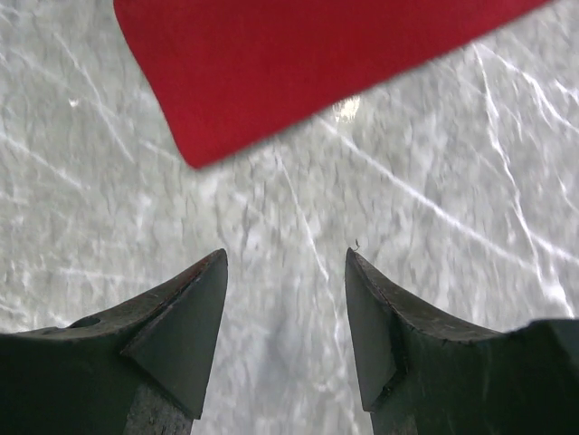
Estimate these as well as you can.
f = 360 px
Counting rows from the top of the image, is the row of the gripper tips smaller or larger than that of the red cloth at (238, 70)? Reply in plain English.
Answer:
The row number is larger for the gripper tips.
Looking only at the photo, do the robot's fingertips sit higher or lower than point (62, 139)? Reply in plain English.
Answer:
In the photo, the robot's fingertips appear lower than point (62, 139).
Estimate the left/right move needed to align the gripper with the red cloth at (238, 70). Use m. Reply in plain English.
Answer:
The side offset from the fingertips to the red cloth at (238, 70) works out to 0.033 meters to the left.
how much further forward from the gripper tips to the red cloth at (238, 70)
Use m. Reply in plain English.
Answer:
Only counting the approach direction, the red cloth at (238, 70) is forward of the fingertip plane by 0.136 meters.
